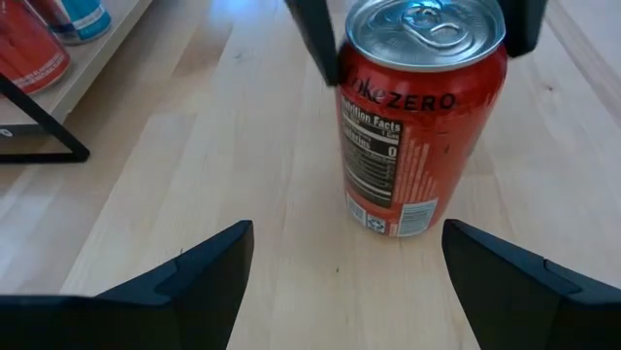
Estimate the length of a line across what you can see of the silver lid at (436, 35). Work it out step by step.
Actual size ≈ 5.2 cm
Edge pixels: (347, 35), (504, 35)
Size in pixels = 504 - 347 = 157 px
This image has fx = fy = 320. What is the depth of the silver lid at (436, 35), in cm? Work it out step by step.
Distance = focal length * actual size / size in pixels = 320 * 5.2 / 157 = 10.6 cm
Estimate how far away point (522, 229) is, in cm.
18.9
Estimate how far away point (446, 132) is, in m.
0.115
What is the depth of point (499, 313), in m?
0.076
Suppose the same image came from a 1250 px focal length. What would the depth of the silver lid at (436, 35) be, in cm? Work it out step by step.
Distance = focal length * actual size / size in pixels = 1250 * 5.2 / 157 = 41.4 cm
